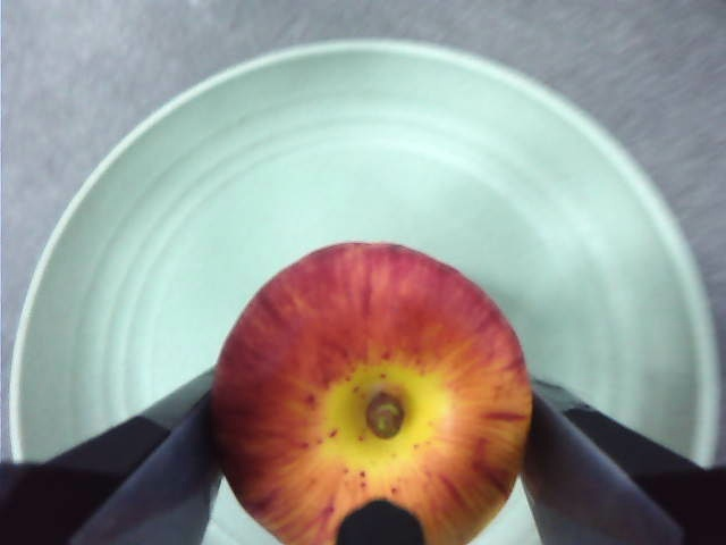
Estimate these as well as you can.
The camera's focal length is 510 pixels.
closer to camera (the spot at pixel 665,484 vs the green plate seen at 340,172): The spot at pixel 665,484.
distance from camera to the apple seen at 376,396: 9.4cm.
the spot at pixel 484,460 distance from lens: 9.4cm.
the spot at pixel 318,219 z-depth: 18.5cm.
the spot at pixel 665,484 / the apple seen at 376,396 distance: 4.6cm.
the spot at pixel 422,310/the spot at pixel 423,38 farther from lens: The spot at pixel 423,38.
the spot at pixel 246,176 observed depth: 19.4cm.
